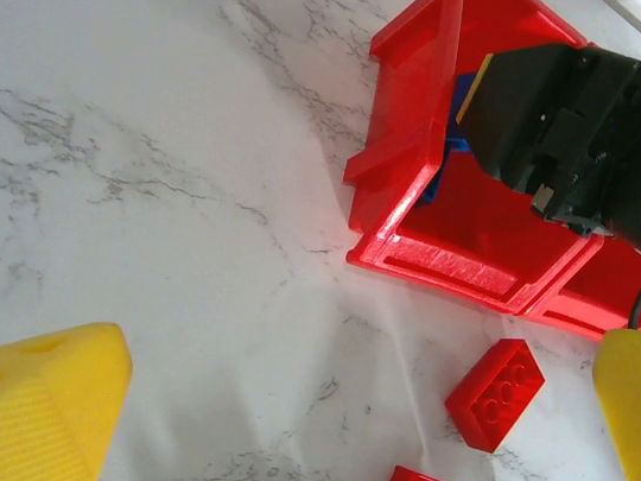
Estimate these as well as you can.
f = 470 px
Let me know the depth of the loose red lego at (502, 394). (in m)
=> 0.278 m.
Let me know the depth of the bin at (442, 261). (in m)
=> 0.246 m.
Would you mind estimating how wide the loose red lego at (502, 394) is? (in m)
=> 0.039 m.
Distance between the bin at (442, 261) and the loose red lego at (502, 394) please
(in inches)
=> 3.9 in.
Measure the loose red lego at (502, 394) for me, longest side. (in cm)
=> 6.9 cm.
